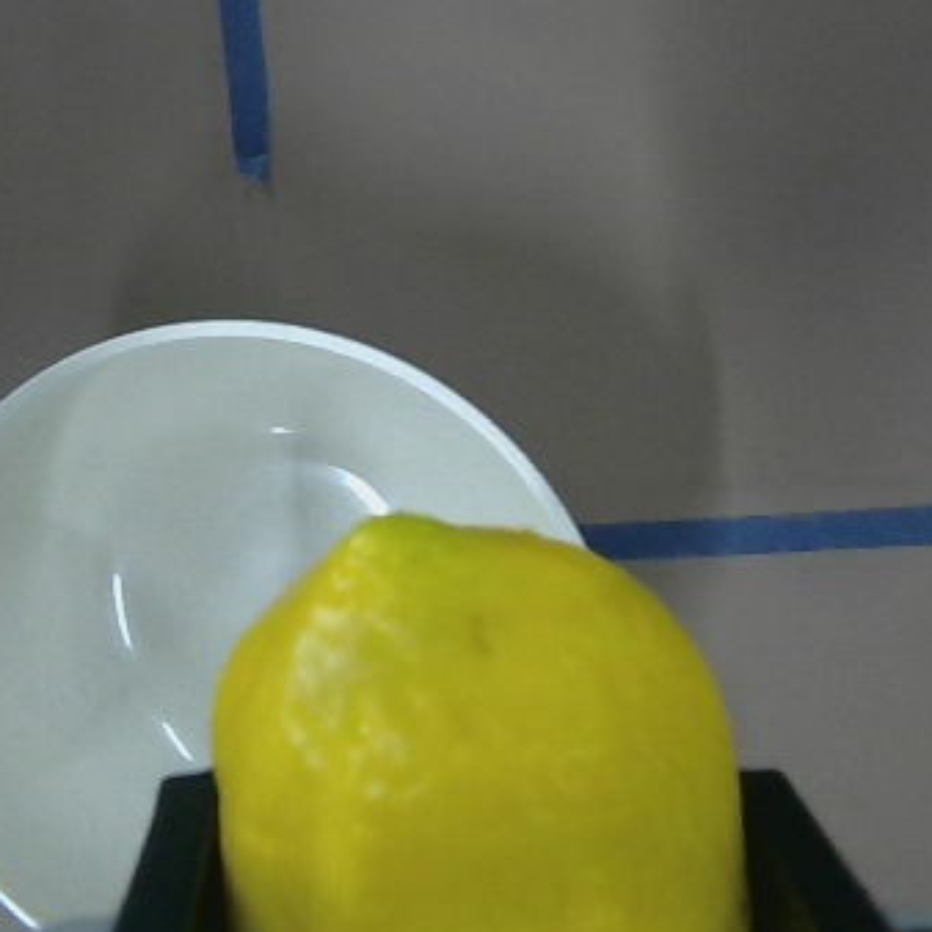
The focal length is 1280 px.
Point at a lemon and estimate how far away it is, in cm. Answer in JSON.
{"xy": [478, 776], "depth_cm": 12.5}
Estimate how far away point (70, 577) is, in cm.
31.8
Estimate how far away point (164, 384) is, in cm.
29.1
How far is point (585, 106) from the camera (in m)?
0.30
